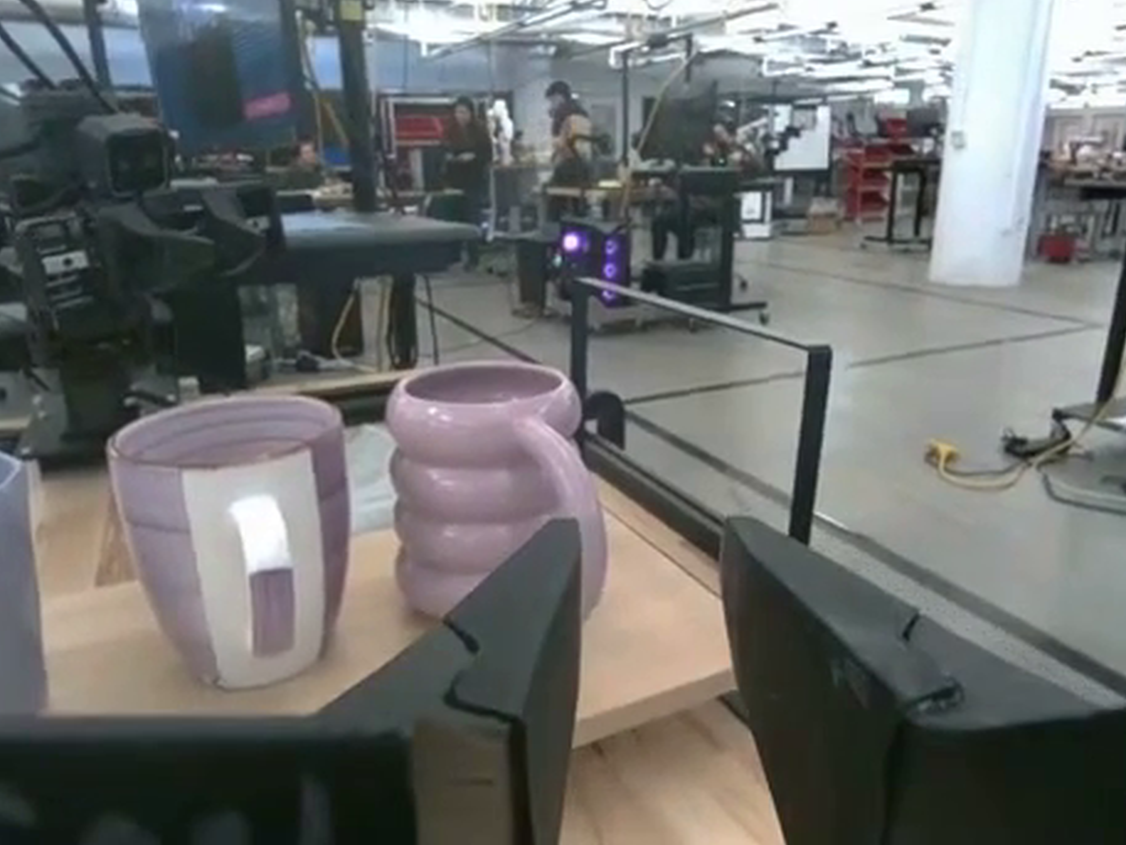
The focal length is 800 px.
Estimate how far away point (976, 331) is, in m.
4.528
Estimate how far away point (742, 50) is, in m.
5.195
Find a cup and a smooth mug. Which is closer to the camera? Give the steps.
Cup: pixel (230, 466), depth ≈ 27.8 cm
Smooth mug: pixel (491, 476), depth ≈ 33.2 cm
Comparison: 27.8 < 33.2
Answer: cup
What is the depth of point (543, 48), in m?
5.006
